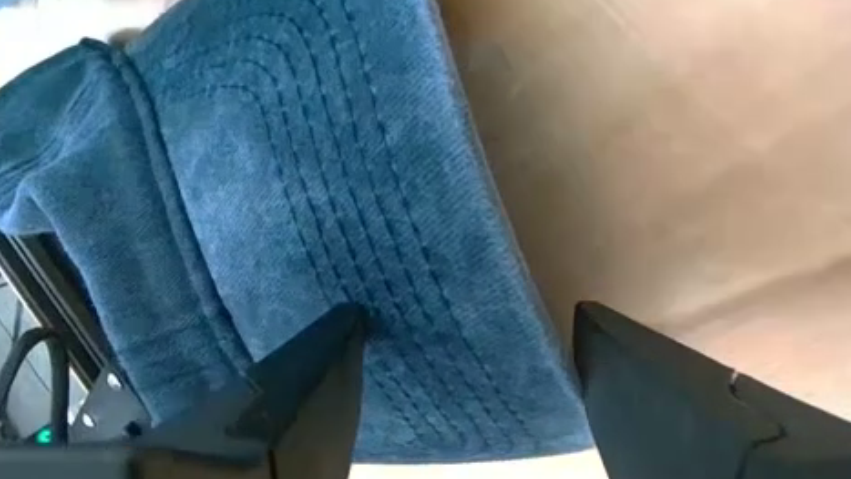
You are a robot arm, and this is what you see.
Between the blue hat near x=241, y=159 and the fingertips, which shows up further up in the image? the blue hat near x=241, y=159
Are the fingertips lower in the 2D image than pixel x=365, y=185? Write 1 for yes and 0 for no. 1
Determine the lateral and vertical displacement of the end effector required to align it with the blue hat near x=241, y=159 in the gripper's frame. 4.5 cm left, then 2.9 cm up
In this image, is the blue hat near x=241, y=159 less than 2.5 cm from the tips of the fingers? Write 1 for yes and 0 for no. 0
